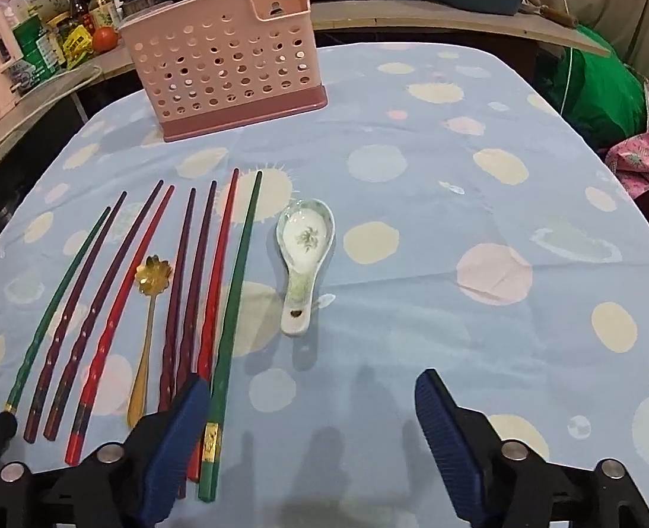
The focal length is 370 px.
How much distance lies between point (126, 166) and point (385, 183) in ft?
0.916

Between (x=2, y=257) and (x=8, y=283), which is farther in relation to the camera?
(x=2, y=257)

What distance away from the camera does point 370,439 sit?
0.154m

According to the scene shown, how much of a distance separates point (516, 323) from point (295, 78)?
29.7 centimetres

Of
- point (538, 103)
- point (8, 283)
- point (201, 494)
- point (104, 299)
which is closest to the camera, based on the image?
point (201, 494)

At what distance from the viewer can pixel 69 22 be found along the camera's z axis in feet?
2.306

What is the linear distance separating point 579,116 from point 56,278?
102.8 cm

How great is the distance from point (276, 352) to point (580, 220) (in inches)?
9.15

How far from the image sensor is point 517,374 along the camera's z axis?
6.38 inches

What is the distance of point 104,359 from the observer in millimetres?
198

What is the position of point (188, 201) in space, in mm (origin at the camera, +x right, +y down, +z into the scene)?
(-110, -52, 283)

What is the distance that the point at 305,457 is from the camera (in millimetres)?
152

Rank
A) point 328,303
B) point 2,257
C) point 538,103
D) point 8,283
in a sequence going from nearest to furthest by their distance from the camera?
1. point 328,303
2. point 8,283
3. point 2,257
4. point 538,103

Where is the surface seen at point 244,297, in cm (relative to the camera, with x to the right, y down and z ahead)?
(-4.8, 2.0, 21.6)

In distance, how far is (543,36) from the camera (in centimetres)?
49.9

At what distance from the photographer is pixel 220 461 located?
15.4cm

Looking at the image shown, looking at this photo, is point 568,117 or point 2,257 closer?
point 2,257

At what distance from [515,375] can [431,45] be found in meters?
0.525

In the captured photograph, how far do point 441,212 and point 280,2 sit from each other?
0.281 meters

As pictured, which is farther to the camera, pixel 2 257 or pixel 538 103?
pixel 538 103

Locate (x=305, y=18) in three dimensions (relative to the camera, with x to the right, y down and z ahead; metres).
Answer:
(-0.015, -0.230, 0.288)

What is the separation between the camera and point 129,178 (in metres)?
0.332

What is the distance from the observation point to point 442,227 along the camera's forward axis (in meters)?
0.230
